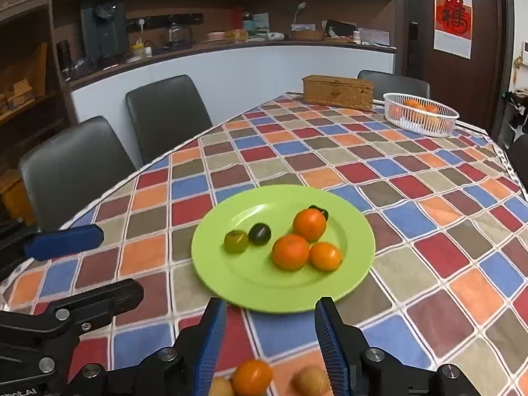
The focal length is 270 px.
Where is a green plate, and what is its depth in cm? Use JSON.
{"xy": [224, 281], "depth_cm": 27.3}
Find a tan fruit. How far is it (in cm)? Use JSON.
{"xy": [311, 381], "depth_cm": 18.4}
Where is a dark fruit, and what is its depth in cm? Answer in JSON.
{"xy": [259, 234], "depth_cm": 31.6}
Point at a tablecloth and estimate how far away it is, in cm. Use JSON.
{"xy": [461, 212], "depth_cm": 36.9}
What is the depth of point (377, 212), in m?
0.38
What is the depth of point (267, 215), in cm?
36.9
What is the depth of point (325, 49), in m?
1.55
